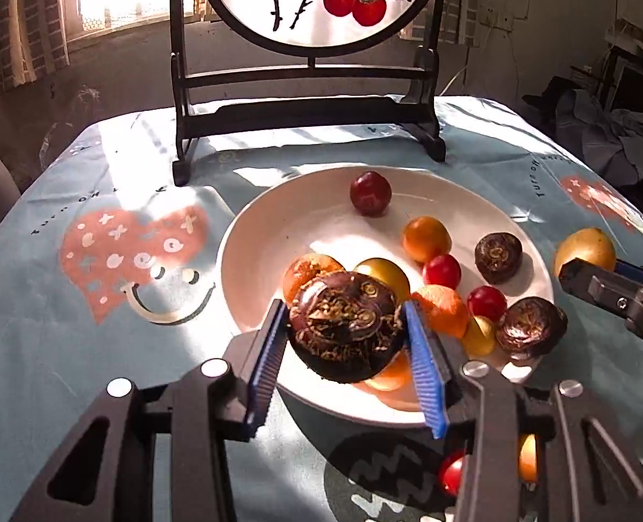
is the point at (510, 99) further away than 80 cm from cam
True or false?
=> true
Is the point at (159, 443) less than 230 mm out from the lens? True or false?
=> true
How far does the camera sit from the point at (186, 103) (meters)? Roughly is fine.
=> About 0.36 m.
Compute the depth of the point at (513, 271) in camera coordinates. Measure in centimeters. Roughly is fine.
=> 24 cm.
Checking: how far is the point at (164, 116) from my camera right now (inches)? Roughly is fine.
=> I'd say 20 in.
